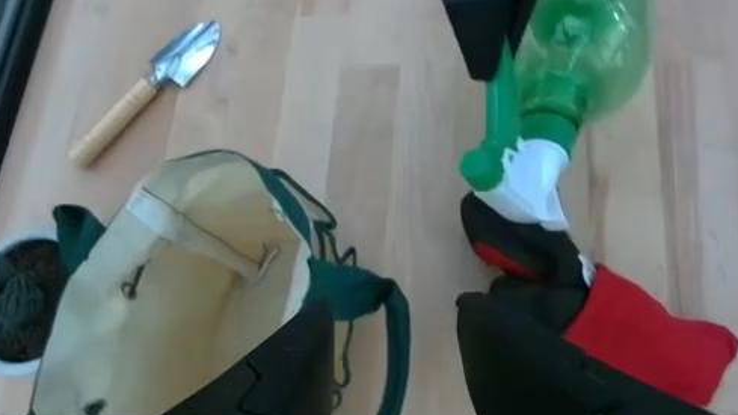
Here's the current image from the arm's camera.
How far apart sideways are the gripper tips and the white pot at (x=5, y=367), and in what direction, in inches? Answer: Left 8.6 in.
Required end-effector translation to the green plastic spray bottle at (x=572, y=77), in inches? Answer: Right 4.2 in, up 1.7 in, forward 6.5 in.
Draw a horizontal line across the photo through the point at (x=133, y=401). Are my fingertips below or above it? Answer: Above.
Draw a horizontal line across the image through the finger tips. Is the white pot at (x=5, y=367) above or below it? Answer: Below.
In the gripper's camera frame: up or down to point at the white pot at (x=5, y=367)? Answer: Down.
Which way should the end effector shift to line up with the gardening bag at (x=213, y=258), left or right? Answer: Left.
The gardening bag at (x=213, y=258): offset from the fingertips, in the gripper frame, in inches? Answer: Left 3.7 in, down 2.7 in, forward 7.2 in.
